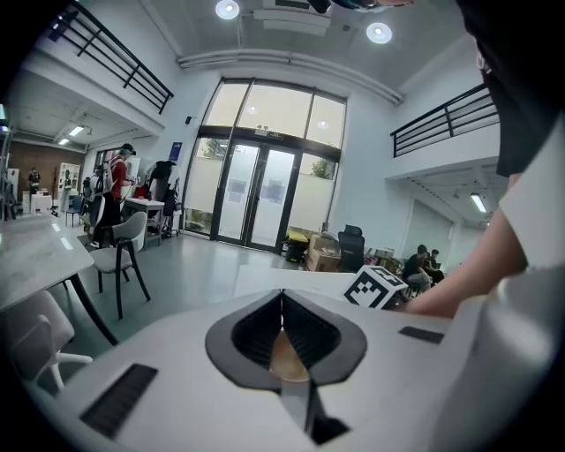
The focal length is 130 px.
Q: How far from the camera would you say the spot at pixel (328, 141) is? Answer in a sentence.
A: Looking through the camera, the spot at pixel (328, 141) is about 279.0 centimetres away.
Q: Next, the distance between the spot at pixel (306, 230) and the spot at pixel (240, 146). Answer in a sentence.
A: Measured in 3D, the distance from the spot at pixel (306, 230) to the spot at pixel (240, 146) is 250.0 centimetres.
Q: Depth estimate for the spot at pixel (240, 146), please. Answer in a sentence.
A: From the lens, the spot at pixel (240, 146) is about 275.9 centimetres away.
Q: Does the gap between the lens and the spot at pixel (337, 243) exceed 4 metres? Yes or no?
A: No
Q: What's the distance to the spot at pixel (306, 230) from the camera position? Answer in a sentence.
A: The range from the camera to the spot at pixel (306, 230) is 306.9 centimetres.
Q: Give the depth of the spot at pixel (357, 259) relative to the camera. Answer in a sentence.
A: In camera coordinates, the spot at pixel (357, 259) has a depth of 185.5 centimetres.
